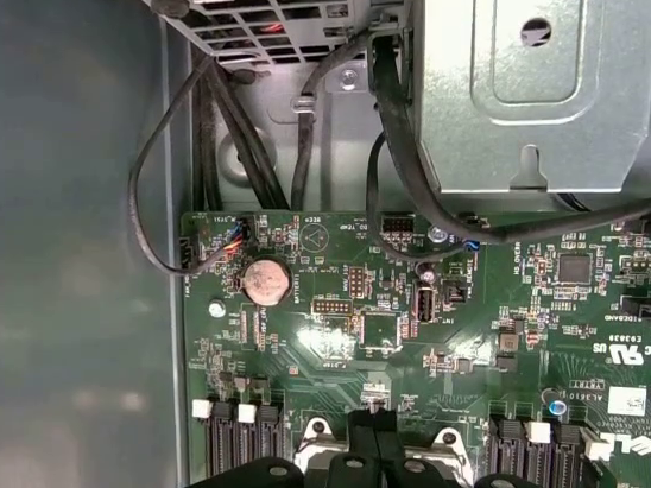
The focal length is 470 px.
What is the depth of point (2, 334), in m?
0.110
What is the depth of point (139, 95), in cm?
17.5
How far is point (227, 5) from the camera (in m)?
0.132
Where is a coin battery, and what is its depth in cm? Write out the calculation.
Position in the image: (265, 281)
Endpoints: (250, 298), (283, 265)
Apparent size = √((283 - 250)² + (298 - 265)²) = 47 px
Physical size ≈ 2.0 cm
Distance = focal length × physical size / apparent size = 470 × 2.0 / 47 = 20.0 cm
